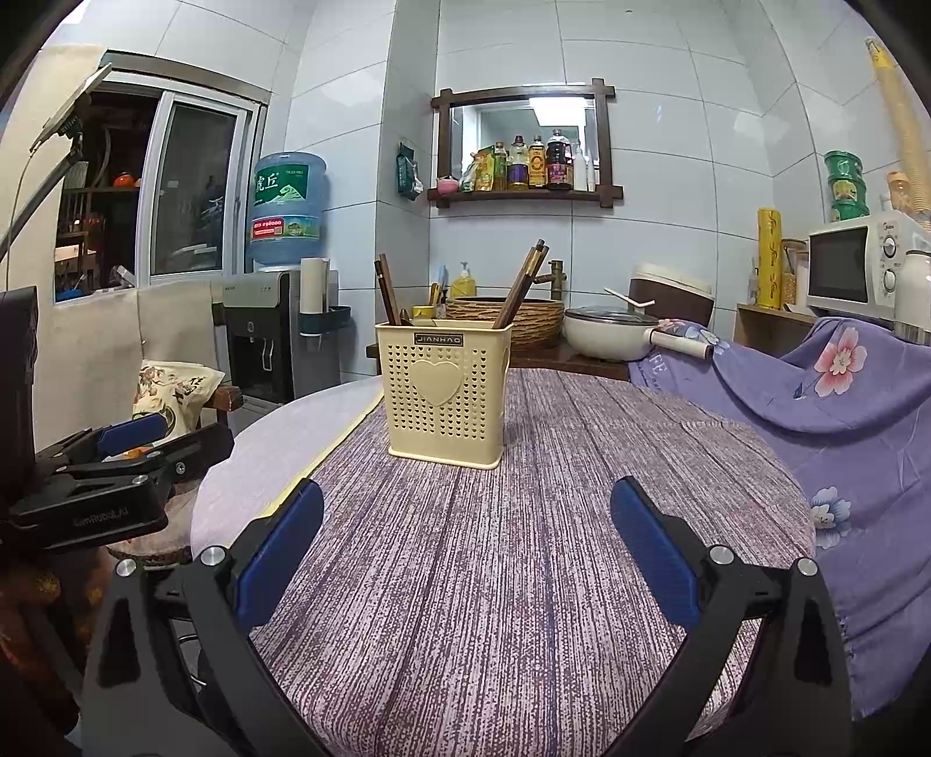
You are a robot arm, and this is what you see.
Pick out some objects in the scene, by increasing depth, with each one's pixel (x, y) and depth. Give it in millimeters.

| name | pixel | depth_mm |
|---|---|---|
| beige plastic basket | [444, 381] | 373 |
| white cooking pot | [610, 333] | 877 |
| blue water bottle | [285, 224] | 954 |
| brown wicker basket | [537, 322] | 1012 |
| black water dispenser | [271, 361] | 1019 |
| wooden framed mirror | [469, 121] | 1276 |
| yellow cylindrical container | [428, 312] | 1344 |
| yellow soap bottle | [464, 285] | 1379 |

